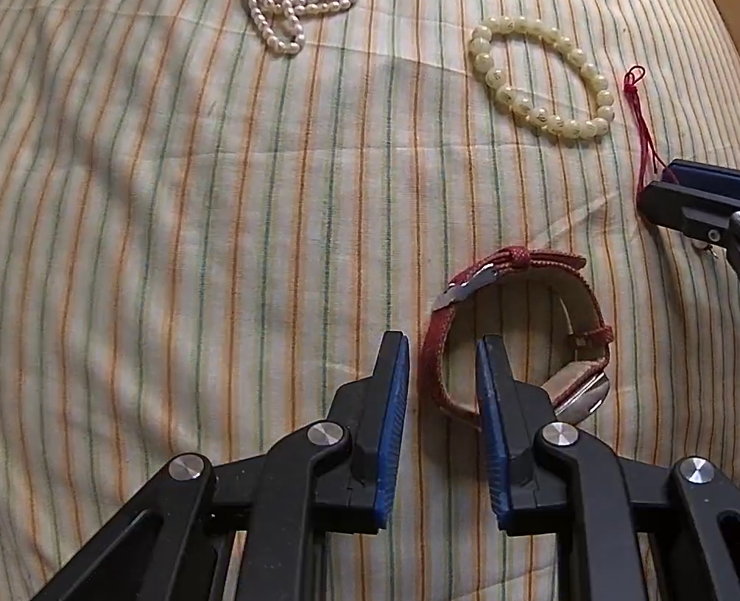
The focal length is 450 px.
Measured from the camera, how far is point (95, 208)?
12.4 cm

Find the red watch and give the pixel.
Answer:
(514, 335)

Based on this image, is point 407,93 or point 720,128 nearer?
point 407,93

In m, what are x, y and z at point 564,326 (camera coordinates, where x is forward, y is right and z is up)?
(0.146, 0.066, -0.010)

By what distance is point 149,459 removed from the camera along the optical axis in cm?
12.1

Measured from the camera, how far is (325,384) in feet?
0.43

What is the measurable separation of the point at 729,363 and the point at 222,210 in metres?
0.22

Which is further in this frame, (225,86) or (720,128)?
(720,128)

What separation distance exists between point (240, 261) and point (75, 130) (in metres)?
0.08

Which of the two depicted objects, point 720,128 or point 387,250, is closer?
point 387,250

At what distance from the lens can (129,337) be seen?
0.405 feet

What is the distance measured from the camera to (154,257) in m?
0.13

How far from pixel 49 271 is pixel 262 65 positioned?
100 mm

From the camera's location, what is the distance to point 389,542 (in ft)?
0.42

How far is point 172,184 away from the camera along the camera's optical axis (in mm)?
130

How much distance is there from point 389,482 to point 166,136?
0.398ft

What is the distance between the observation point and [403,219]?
141mm

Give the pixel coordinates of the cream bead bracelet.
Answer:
(540, 78)

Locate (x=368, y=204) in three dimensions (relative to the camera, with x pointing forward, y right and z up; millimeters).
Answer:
(140, -1, 30)
